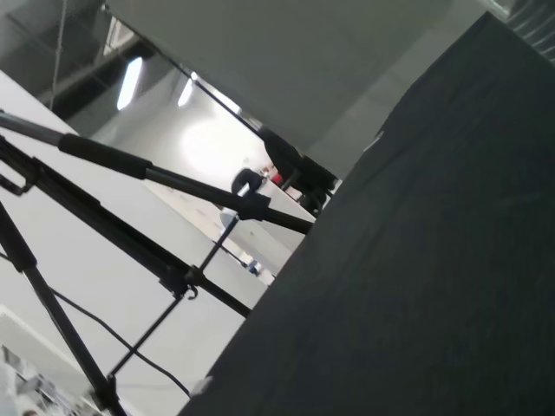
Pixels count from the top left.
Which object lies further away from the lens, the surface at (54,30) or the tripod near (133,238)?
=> the surface at (54,30)
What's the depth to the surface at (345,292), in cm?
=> 36 centimeters
